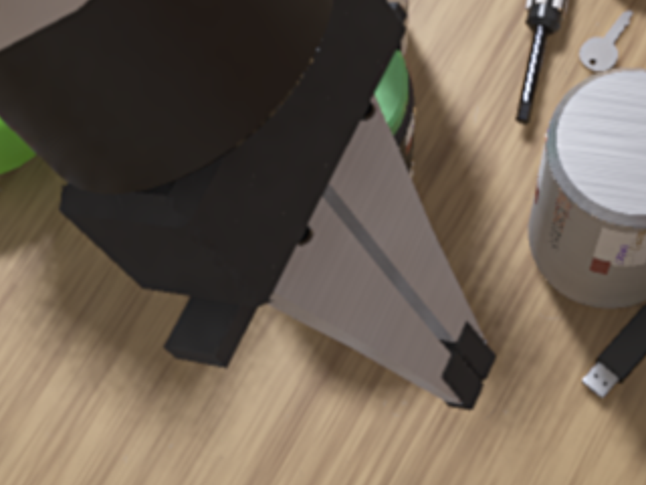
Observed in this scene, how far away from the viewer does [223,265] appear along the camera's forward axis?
1.098ft

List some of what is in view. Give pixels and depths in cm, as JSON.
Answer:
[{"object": "can", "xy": [622, 186], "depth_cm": 67.6}, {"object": "screwdriver", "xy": [548, 3], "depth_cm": 81.3}]

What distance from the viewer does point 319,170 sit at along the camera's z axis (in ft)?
1.160

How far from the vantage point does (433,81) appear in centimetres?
82.0

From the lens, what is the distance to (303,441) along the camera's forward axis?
2.478 ft

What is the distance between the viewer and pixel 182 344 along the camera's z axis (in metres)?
0.358

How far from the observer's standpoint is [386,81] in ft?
2.321

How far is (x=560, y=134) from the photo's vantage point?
0.686 m
